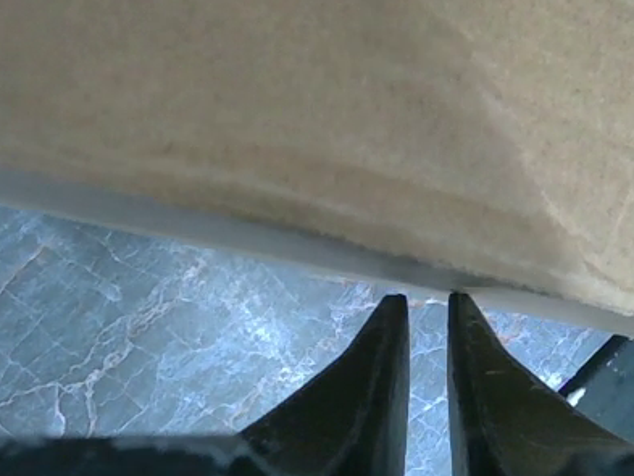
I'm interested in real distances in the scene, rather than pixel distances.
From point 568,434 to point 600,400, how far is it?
0.28 metres

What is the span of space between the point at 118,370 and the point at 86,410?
0.049 feet

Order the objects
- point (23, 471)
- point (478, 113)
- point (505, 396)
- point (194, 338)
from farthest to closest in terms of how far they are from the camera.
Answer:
point (194, 338) > point (505, 396) > point (478, 113) > point (23, 471)

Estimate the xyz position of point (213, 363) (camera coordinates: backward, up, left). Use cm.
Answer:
(-24.7, -4.3, 3.4)

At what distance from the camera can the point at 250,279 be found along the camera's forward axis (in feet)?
0.82

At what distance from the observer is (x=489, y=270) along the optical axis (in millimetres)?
67

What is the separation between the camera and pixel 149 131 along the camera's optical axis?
5.3cm

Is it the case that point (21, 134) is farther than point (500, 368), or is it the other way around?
point (500, 368)

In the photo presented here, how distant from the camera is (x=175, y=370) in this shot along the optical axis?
0.24 meters

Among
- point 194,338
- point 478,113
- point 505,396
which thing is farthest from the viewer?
point 194,338

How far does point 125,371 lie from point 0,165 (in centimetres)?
19.4

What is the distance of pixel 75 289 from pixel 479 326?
149mm

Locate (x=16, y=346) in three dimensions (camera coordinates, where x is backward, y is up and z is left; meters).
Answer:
(-0.223, -0.032, 0.087)

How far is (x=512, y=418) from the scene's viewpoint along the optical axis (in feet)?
0.26

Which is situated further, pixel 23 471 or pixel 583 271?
pixel 583 271

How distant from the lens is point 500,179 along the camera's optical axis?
66mm

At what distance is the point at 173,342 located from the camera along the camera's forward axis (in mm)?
241

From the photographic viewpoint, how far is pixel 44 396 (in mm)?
226

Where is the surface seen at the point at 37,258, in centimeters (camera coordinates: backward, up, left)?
(-22.4, -0.6, 8.2)

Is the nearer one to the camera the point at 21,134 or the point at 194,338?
the point at 21,134

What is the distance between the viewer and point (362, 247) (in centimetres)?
6.3
